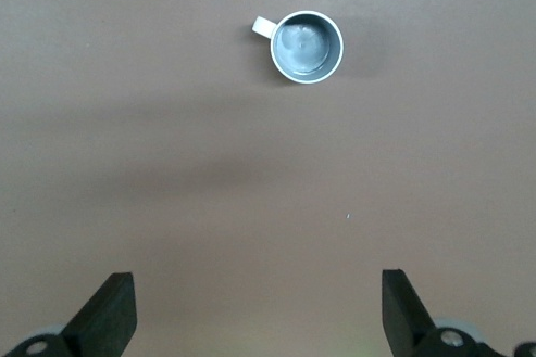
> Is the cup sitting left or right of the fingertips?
Right.
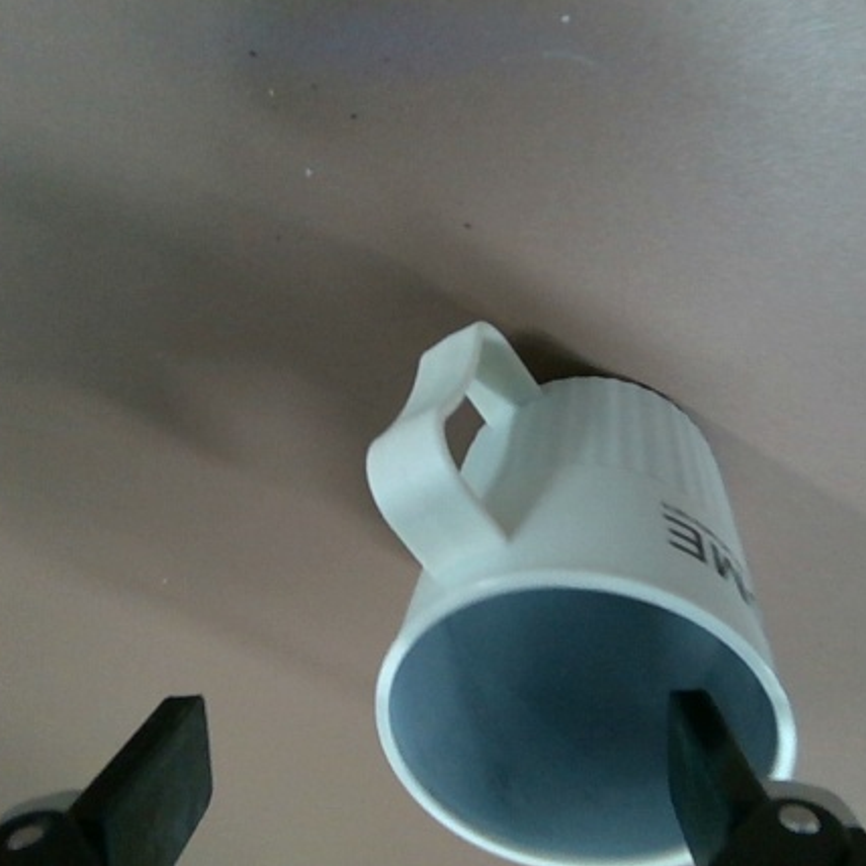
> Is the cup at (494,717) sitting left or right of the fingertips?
Right.
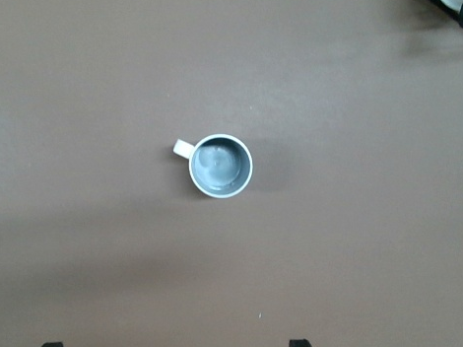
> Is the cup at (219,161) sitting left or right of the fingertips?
Right.
